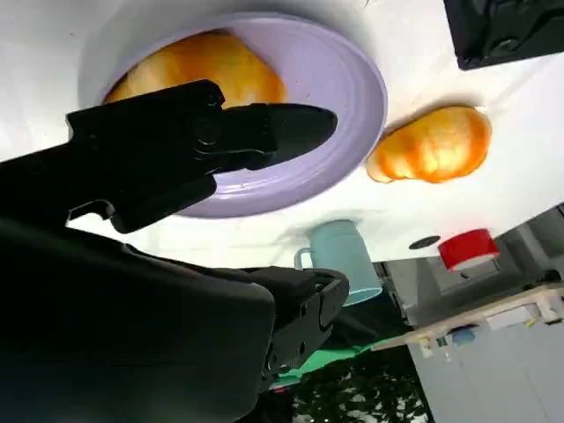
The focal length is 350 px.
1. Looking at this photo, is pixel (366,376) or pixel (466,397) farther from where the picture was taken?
Pixel (366,376).
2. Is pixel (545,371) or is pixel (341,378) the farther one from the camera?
Pixel (341,378).
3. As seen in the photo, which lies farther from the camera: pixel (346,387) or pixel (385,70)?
Pixel (346,387).
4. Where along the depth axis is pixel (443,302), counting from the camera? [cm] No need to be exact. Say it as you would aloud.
Two hundred seven centimetres.
